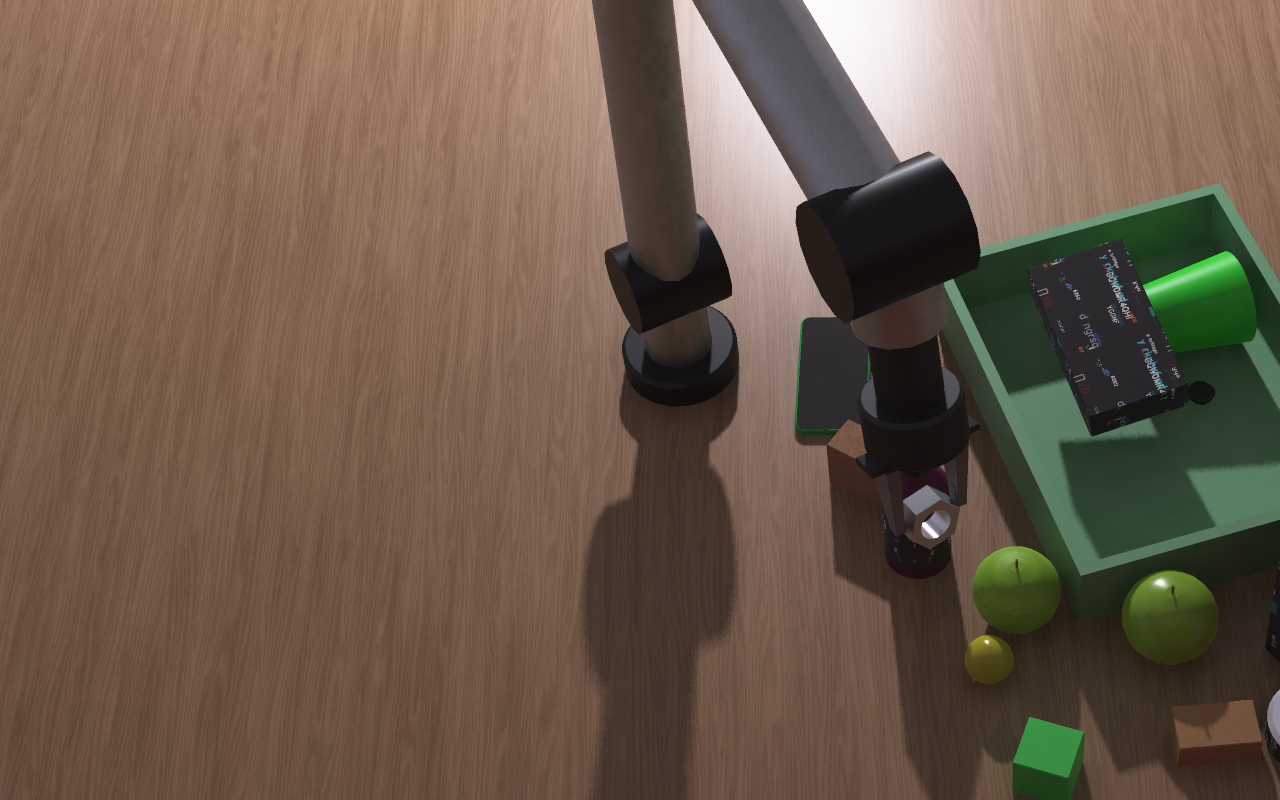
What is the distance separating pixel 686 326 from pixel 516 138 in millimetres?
435

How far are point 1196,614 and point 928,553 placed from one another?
249 mm

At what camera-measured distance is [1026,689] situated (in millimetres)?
2081

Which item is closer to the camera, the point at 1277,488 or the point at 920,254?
the point at 920,254

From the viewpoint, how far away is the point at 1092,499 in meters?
2.20

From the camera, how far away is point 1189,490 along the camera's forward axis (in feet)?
7.20

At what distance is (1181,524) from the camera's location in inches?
85.45

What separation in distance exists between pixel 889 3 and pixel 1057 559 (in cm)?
81.2

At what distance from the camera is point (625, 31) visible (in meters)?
1.96

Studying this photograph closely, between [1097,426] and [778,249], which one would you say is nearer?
[1097,426]

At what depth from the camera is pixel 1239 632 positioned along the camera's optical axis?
2.09m

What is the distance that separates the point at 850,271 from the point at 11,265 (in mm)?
1317

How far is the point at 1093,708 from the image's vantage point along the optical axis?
2.06 meters

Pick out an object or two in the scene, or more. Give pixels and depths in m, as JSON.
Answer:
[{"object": "box", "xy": [1107, 337], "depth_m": 2.188}, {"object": "nut", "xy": [938, 521], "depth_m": 1.755}]

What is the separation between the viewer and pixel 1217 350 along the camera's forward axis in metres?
2.30

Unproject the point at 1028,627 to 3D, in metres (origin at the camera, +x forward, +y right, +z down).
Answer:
(2.084, 0.344, 0.202)

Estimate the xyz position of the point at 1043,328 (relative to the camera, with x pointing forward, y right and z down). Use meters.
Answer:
(2.339, 0.401, -0.071)
